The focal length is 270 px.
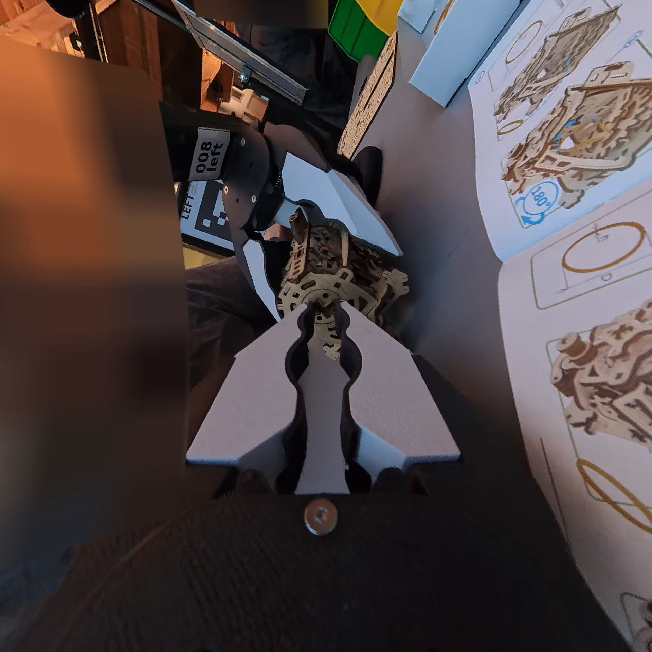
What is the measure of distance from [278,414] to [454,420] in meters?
0.047

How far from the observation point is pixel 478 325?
120 mm

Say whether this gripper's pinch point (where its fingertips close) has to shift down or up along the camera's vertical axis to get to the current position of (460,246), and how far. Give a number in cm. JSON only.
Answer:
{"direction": "up", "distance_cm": 2.9}

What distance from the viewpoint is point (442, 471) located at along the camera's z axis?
61mm

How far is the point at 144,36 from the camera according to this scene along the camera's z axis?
3.956 meters

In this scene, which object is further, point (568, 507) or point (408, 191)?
point (408, 191)

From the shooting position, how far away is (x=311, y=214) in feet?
0.640

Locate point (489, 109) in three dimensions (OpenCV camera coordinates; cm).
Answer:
(9.1, -12.1, 15.3)

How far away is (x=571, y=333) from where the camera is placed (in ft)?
0.268

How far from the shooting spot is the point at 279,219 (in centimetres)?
22.2

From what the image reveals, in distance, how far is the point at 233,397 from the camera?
79 millimetres

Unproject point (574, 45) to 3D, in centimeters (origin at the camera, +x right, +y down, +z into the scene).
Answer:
(10.1, -11.4, 11.2)

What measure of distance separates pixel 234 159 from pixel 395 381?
216mm

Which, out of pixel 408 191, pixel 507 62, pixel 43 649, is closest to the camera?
pixel 43 649

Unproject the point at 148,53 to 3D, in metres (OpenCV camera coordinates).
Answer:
(-2.664, -4.088, 4.099)

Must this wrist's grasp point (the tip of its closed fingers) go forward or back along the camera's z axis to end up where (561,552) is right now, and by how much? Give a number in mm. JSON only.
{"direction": "back", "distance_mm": 104}

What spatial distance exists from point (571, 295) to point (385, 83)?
0.428 m

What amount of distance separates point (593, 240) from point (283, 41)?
3.529 feet

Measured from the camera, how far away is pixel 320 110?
2.885 feet

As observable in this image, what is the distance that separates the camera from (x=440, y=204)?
0.568 ft

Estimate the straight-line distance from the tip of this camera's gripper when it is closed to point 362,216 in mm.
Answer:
53

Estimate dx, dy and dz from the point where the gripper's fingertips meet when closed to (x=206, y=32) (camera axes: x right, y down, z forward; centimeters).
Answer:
(-27.2, -66.0, 47.4)

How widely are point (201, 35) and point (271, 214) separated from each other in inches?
31.13

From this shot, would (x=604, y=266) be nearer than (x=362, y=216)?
Yes

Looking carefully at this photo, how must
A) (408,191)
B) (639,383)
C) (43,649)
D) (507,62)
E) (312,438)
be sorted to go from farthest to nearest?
1. (312,438)
2. (408,191)
3. (507,62)
4. (639,383)
5. (43,649)

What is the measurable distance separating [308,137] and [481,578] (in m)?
0.203
